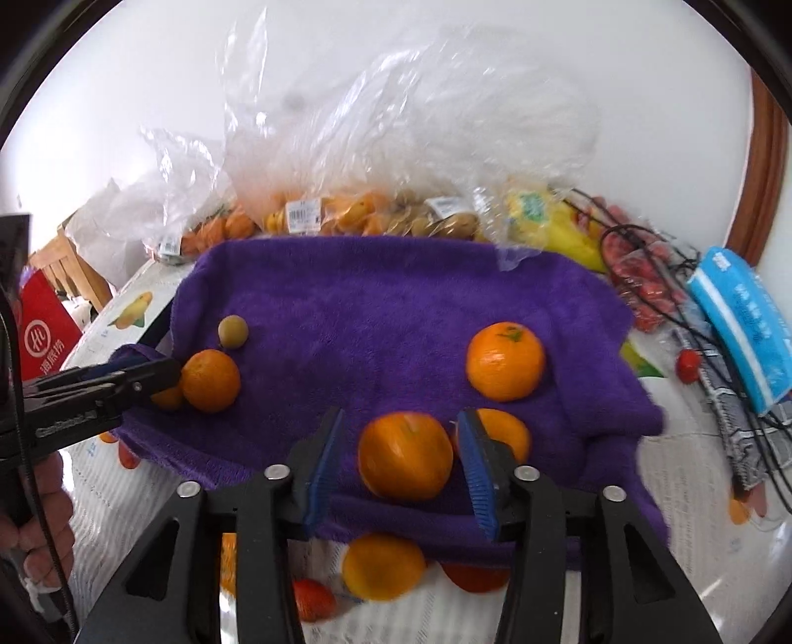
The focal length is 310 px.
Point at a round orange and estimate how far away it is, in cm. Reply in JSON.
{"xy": [405, 463], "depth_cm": 11.1}
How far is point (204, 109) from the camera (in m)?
0.308
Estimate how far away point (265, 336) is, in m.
0.215
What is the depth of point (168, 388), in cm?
14.8
